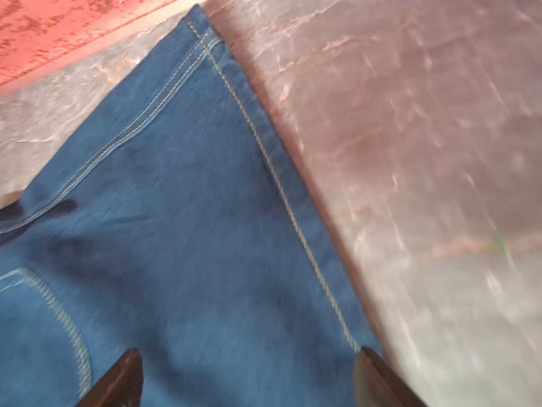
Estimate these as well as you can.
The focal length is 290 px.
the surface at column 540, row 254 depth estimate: 6 inches.
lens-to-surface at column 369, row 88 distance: 7 inches.
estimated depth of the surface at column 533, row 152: 6 inches.
